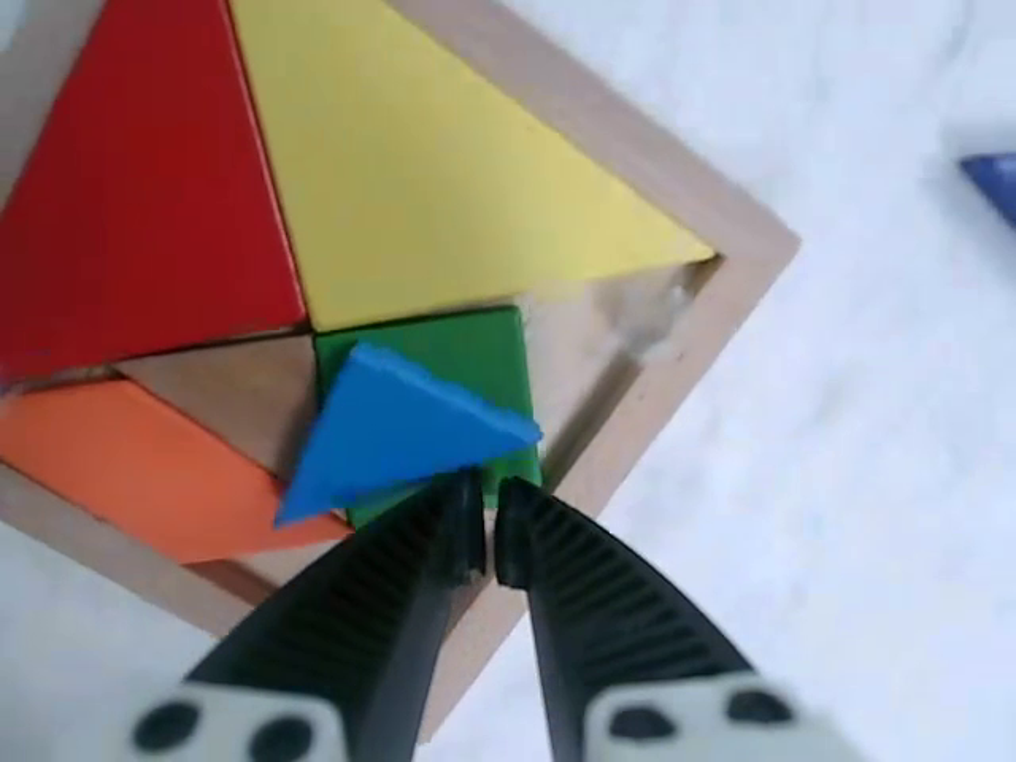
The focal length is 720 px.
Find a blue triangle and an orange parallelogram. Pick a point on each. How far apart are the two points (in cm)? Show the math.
Blue triangle: pixel (383, 437), depth ≈ 12.7 cm
Orange parallelogram: pixel (145, 467), depth ≈ 13.0 cm
Gap across the image ≈ 4.4 cm
Depth gap = 13.0 - 12.7 = 0.3 cm
Total distance = sqrt(gap across the image^2 + depth gap^2) = sqrt(4.4^2 + 0.3^2) = 4.4 cm
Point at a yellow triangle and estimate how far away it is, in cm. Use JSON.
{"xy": [415, 177], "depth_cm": 11.9}
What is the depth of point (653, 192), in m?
0.123
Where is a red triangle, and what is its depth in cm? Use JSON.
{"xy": [145, 208], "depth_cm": 12.0}
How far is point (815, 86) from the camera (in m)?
0.131
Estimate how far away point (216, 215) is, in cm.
12.0
